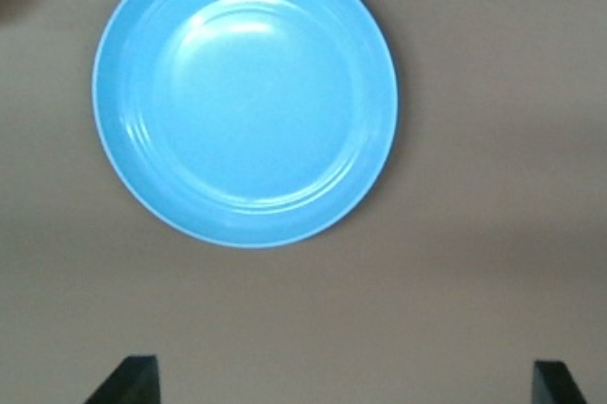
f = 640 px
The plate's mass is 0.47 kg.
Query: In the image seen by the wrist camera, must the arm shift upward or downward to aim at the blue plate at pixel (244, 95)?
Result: up
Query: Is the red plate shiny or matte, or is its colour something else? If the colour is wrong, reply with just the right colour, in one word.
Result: Blue
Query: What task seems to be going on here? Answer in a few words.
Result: Possibly reaching for a plate
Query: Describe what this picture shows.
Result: A round, shiny plate lies on a plain greyish-brown surface, with the dark tips of a gripper at the bottom edge.
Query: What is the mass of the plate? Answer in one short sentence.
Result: The plate's mass is 0.47 kg.
